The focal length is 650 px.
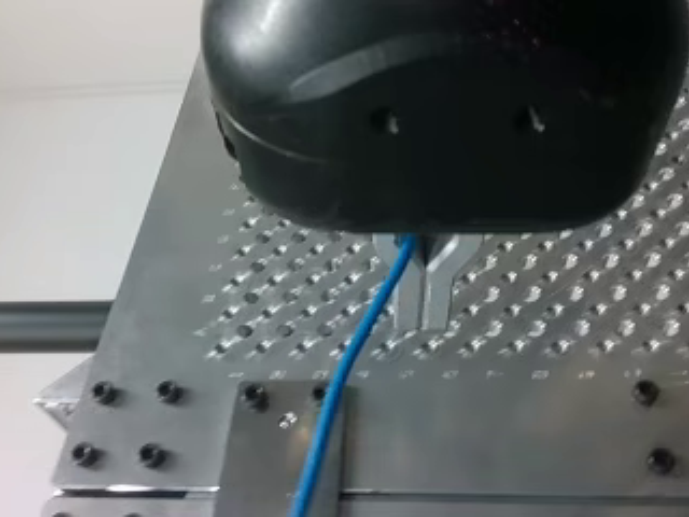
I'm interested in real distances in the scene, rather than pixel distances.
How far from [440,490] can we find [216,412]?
0.10m

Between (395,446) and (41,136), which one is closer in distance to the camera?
(395,446)

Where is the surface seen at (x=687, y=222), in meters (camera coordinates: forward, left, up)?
(0.337, -0.179, 0.019)

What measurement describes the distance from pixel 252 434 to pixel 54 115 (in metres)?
1.54

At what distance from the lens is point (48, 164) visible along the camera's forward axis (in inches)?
59.25

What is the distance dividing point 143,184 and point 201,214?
1.13 meters

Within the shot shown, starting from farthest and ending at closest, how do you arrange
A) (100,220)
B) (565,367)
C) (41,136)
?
(41,136) → (100,220) → (565,367)

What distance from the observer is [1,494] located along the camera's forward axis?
41.47 inches

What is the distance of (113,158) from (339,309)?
51.34 inches

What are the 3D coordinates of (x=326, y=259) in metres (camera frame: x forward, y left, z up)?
(0.348, 0.010, -0.001)

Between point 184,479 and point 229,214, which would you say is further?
point 229,214

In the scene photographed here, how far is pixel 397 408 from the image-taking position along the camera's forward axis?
28.9 centimetres

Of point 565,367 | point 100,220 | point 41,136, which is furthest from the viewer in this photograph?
point 41,136

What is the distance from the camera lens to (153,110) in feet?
5.23

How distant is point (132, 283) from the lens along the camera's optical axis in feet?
1.15

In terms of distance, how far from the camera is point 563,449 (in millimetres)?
269

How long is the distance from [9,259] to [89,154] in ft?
1.01

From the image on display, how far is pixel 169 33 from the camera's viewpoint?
58.46 inches

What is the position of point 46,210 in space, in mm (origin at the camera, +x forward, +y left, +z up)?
(1420, 630, 102)

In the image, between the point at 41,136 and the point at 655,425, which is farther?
the point at 41,136

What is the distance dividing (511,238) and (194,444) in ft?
0.62

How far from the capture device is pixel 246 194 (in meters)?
0.39

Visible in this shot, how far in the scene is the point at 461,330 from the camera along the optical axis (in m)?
0.31
